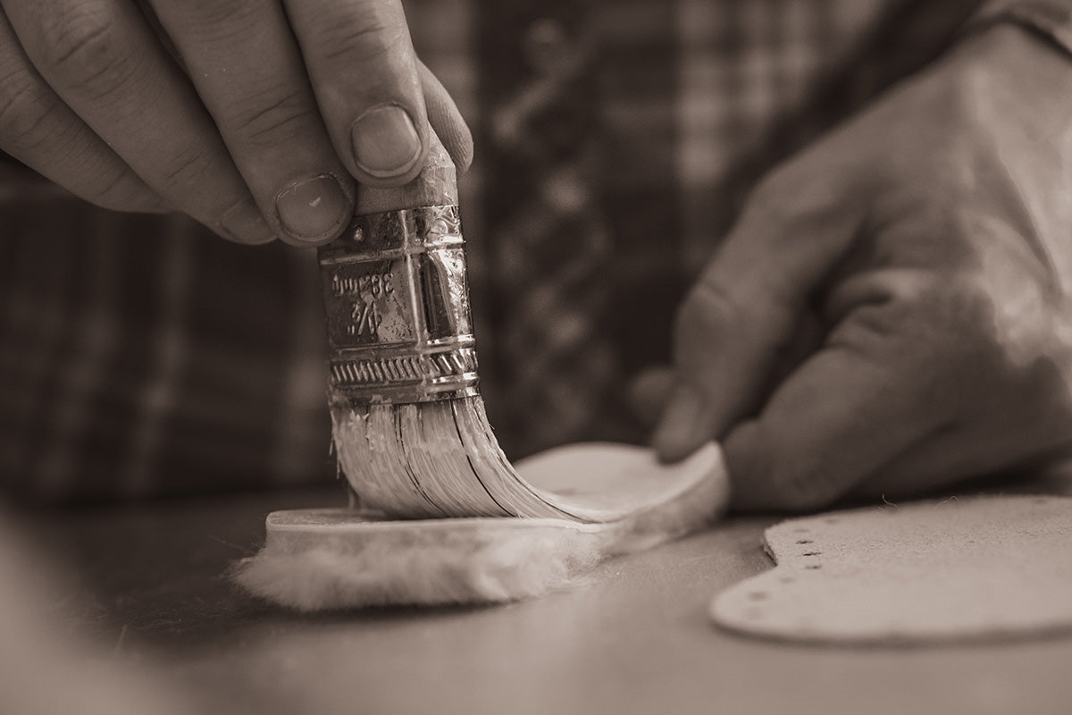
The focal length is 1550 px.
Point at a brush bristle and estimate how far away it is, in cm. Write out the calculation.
Pixel: (432, 461)
Endpoints: (333, 431), (582, 517)
Apparent size = √((582 - 333)² + (517 - 431)²) = 263 px
Physical size ≈ 4.7 cm
Depth = focal length × physical size / apparent size = 1550 × 4.7 / 263 = 27.7 cm
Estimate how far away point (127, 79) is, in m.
0.28
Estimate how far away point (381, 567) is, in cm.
26.2
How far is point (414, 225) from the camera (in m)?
0.28
